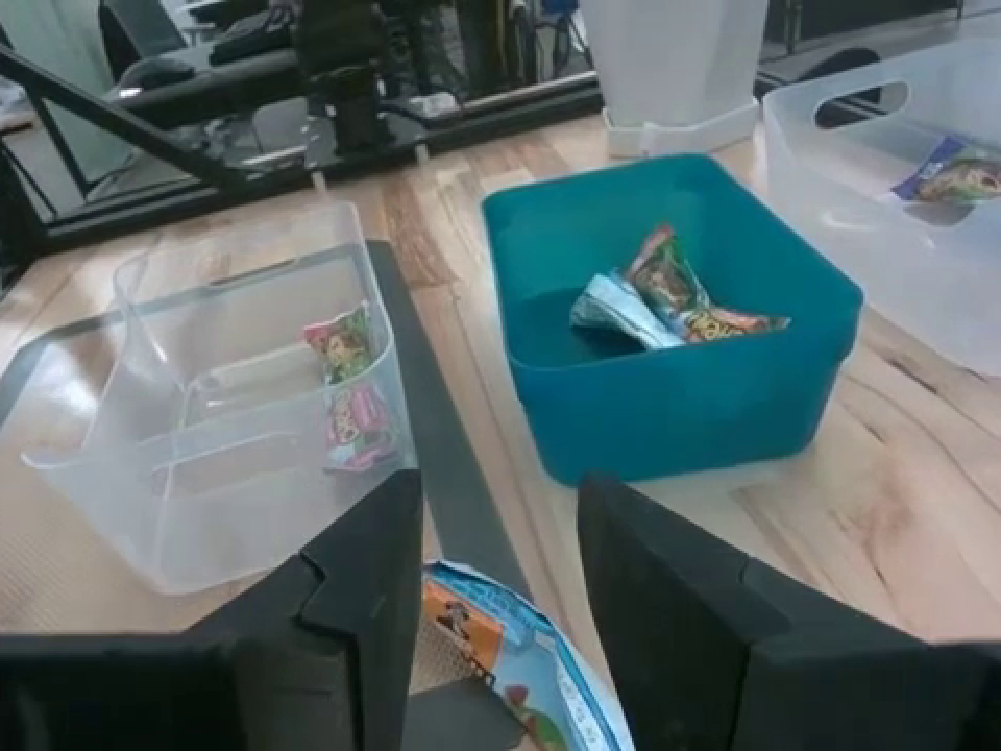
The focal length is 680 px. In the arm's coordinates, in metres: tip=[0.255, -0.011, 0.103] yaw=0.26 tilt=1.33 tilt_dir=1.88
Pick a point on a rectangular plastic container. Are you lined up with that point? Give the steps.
Rectangular plastic container: pixel (217, 426)
Going straight down, the gripper lands: below the image
Gap right in the image ≈ -0.093 m
Gap up in the image ≈ 0.096 m
Image right, in the arm's axes = (cos(yaw), sin(yaw)) = (cos(0.26), sin(0.26)) = (0.966, 0.257)
Image up, in the arm's axes = (-sin(yaw), cos(yaw)) = (-0.257, 0.966)
Move = gap right × image right + gap up × image up = -0.093 × (0.966, 0.257) + 0.096 × (-0.257, 0.966) = (-0.115, 0.069) m
New position = tip + move = (0.255, -0.011) + (-0.115, 0.069) = (0.140, 0.058) m
Distance to move = √((-0.115)² + 0.069²) = 0.134 m
Lined up (within 0.02 m)? 0.134 ≥ 0.02, so no
